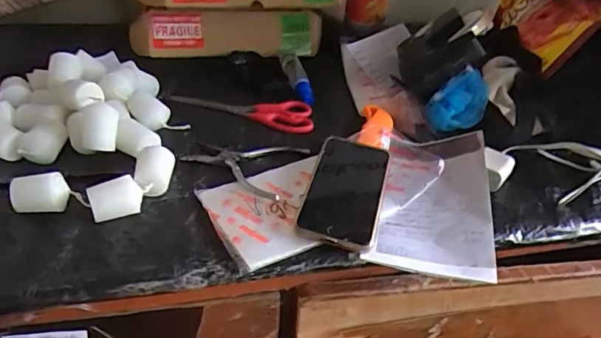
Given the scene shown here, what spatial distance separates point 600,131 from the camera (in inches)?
28.79

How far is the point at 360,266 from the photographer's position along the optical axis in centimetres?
47.4

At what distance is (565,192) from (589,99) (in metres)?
0.233

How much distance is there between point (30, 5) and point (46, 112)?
1.127 ft

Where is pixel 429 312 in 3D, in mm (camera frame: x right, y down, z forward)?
(129, 145, 495)

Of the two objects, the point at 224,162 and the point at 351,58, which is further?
the point at 351,58

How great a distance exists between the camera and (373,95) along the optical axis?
71.8cm

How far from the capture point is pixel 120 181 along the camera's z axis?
18.70 inches

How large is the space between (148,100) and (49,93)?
0.116 m

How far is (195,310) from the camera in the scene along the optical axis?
17.72 inches

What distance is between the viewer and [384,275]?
489 millimetres

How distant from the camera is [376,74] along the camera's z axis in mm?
778

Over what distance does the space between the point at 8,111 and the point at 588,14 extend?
0.778 metres

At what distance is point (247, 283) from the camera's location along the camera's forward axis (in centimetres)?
44.9

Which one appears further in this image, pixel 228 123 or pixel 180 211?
pixel 228 123

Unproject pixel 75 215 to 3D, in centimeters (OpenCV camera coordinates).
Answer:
(-21.7, 4.5, 47.0)

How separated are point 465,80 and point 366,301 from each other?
327 mm

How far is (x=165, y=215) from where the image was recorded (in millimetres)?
487

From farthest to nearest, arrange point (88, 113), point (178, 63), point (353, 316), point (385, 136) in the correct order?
point (178, 63), point (385, 136), point (88, 113), point (353, 316)

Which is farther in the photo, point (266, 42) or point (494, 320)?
point (266, 42)

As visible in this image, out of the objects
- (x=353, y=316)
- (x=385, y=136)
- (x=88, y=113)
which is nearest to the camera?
(x=353, y=316)

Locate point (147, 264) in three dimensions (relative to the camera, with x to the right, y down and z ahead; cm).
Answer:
(-13.6, 8.5, 43.1)

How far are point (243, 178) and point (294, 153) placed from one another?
0.081 m
